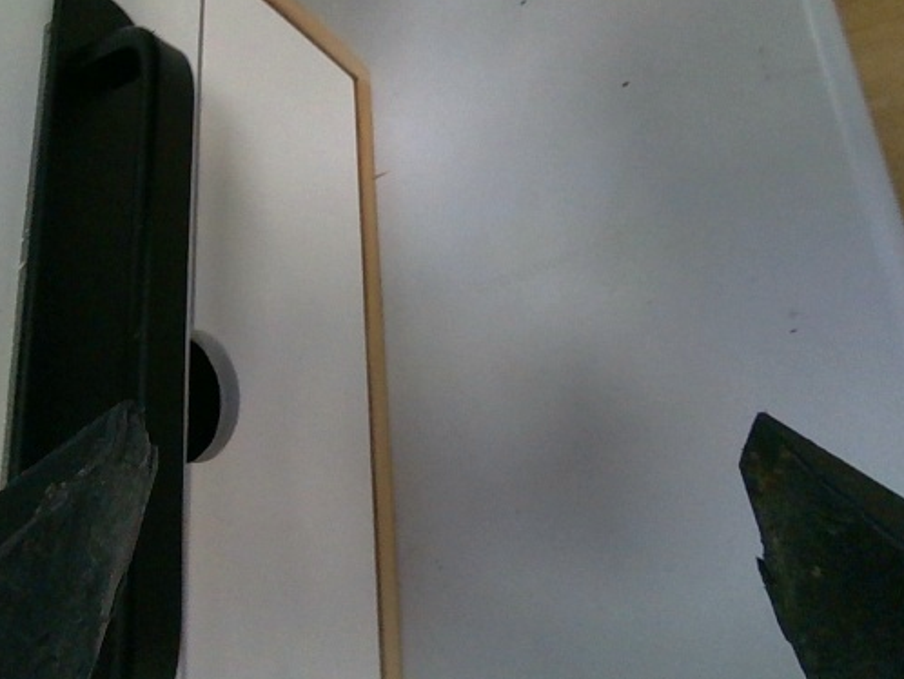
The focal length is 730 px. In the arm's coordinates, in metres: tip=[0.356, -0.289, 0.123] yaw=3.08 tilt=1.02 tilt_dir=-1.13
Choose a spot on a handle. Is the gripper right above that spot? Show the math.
Handle: at (106, 304)
Spot straight below the gripper: (733, 504)
Error right in the picture ≈ -0.100 m
Error up in the picture ≈ 0.041 m
Picture right, in the arm's axes = (cos(yaw), sin(yaw)) = (cos(3.08), sin(3.08)) = (-0.998, 0.062)
Picture up, in the arm's axes = (-sin(yaw), cos(yaw)) = (-0.062, -0.998)
Move = error right × picture right + error up × picture up = -0.100 × (-0.998, 0.062) + 0.041 × (-0.062, -0.998) = (0.097, -0.047) m
Goal = tip + move = (0.356, -0.289) + (0.097, -0.047) = (0.453, -0.336) m
Distance to move = √(0.097² + (-0.047)²) = 0.108 m
Lined up (within 0.02 m)? 0.108 ≥ 0.02, so no
